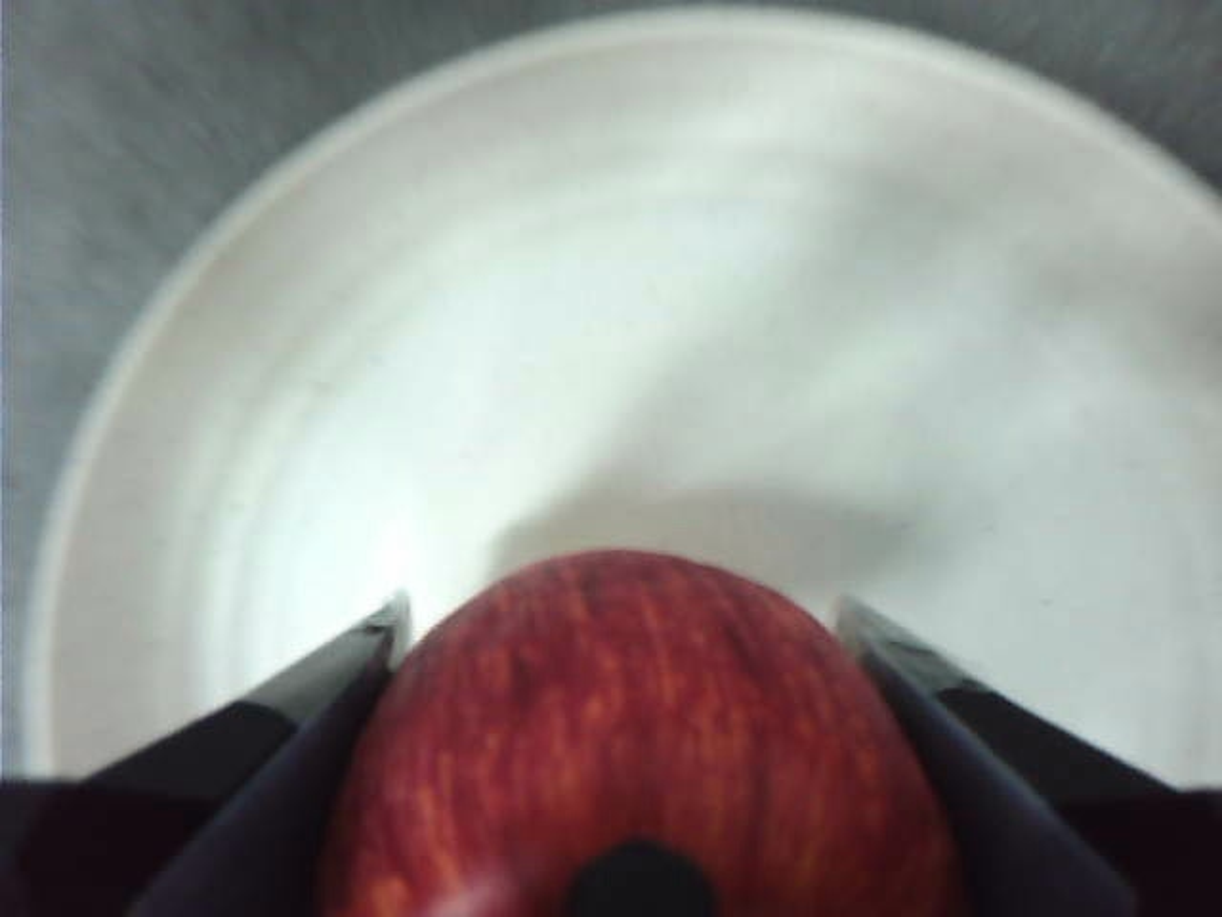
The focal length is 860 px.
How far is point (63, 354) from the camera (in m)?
0.157
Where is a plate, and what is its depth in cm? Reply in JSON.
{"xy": [812, 304], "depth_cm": 13.2}
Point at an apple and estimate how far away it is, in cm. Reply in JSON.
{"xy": [631, 734], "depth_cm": 7.8}
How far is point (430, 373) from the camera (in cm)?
13.8
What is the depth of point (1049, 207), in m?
0.120
